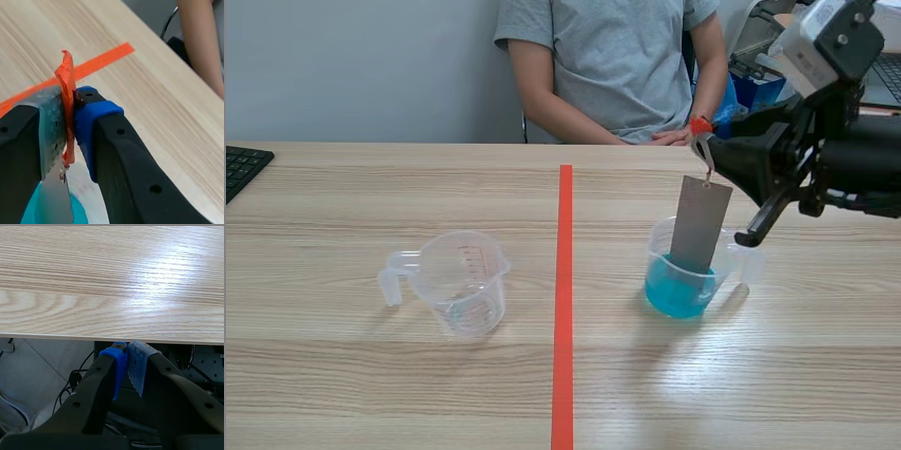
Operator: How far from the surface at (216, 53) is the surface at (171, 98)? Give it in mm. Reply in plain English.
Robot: Close to 302mm.
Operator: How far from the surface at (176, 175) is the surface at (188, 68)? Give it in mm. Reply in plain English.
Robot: Close to 189mm.
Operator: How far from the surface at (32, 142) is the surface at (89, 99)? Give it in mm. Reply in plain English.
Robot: Close to 29mm.
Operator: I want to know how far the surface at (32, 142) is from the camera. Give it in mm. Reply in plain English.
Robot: 97mm.
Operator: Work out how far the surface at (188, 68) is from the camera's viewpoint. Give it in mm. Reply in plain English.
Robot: It's roughly 476mm from the lens.
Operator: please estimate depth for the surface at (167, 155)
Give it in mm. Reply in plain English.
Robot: Depth: 377mm.
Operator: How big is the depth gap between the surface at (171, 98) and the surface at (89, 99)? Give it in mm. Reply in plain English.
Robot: My estimate is 316mm.
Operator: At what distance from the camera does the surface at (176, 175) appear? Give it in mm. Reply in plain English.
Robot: I'd estimate 367mm.
